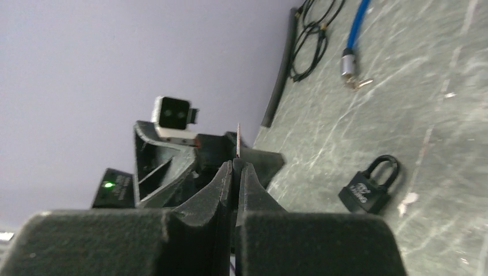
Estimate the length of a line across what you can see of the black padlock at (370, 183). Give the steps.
Real span ≈ 4.8 cm
Edge pixels: (358, 172), (388, 199)
Span in pixels = √((388 - 358)² + (199 - 172)²) = 40 px
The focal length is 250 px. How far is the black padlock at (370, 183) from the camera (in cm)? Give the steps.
Distance = focal length × real span / span in pixels = 250 × 4.8 / 40 = 30.0 cm
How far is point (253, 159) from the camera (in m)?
0.274
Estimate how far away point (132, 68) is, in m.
0.656
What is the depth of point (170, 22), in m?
0.675
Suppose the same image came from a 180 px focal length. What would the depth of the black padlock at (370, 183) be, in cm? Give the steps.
Distance = focal length × real span / span in pixels = 180 × 4.8 / 40 = 21.6 cm
